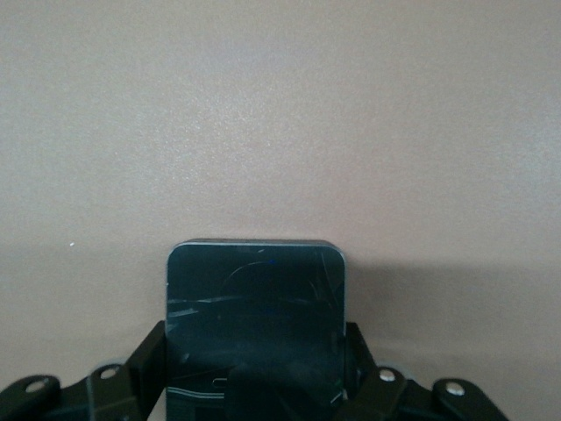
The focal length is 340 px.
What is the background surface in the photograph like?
A plain, beige-grey, slightly glossy surface.

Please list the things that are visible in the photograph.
A dark rounded panel, black gripper parts and a plain surface.

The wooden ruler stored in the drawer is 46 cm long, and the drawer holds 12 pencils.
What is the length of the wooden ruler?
46 cm.

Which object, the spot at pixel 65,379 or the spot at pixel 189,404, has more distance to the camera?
That's the spot at pixel 65,379.

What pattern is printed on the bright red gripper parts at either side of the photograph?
The gripper parts are black, not red, and have no printed pattern.

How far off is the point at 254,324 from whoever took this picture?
5.4 inches, roughly.

